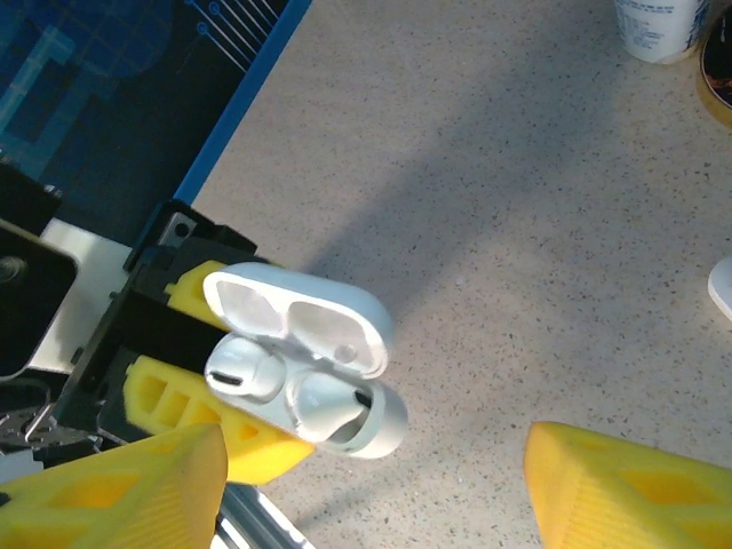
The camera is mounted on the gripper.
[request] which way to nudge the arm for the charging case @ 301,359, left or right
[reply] left
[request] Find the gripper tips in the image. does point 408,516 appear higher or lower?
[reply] lower
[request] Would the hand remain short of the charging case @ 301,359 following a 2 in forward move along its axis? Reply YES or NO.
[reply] NO
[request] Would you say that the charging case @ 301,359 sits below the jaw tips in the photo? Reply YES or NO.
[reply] NO
